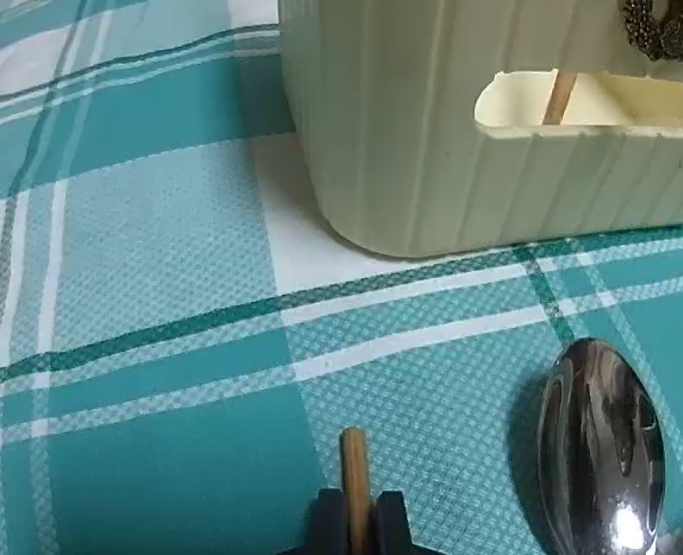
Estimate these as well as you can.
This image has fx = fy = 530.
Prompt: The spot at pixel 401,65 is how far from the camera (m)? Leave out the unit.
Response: 0.109

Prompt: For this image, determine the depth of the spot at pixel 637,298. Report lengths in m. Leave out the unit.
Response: 0.155

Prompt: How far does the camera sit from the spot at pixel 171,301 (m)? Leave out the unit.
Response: 0.153

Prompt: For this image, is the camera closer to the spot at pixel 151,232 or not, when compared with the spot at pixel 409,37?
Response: no

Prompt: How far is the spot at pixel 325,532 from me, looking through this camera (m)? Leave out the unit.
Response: 0.095

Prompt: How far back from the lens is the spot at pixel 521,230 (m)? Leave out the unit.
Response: 0.159

